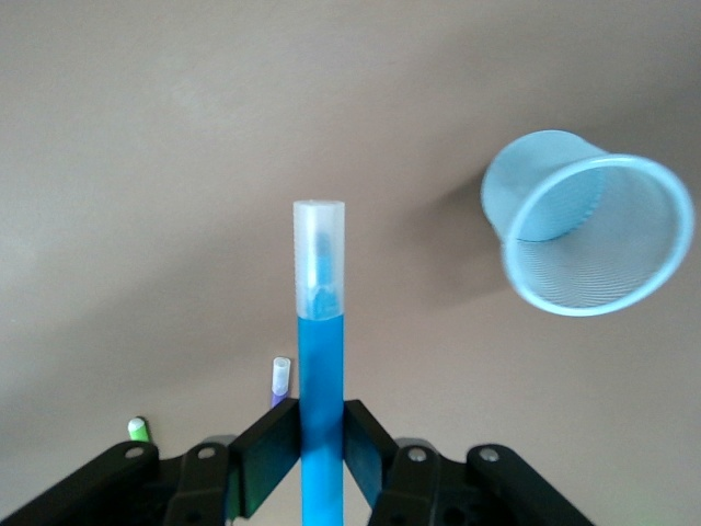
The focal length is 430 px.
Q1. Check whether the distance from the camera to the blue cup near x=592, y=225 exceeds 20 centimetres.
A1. yes

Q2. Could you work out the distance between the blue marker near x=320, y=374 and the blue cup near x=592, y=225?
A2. 24.6 centimetres

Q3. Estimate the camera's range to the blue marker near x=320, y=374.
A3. 13.5 centimetres

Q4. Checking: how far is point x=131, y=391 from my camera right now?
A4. 44.6 centimetres

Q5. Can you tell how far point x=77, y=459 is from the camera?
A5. 51.1 centimetres

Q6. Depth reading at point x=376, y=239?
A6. 33.5 centimetres

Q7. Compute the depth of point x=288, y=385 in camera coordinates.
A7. 41.4 centimetres

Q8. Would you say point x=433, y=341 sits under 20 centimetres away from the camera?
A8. no

